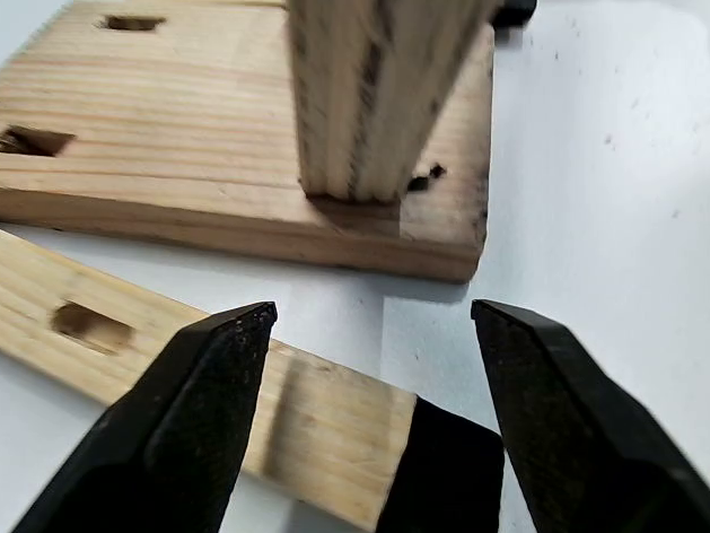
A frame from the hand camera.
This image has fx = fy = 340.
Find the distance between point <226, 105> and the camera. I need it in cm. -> approx. 16.2 centimetres
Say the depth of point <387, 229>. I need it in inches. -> approx. 5.0 inches
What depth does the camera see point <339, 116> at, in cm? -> approx. 9.8 centimetres
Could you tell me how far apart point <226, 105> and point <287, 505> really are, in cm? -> approx. 16.2 centimetres
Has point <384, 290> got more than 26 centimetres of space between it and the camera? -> no
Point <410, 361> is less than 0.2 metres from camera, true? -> yes
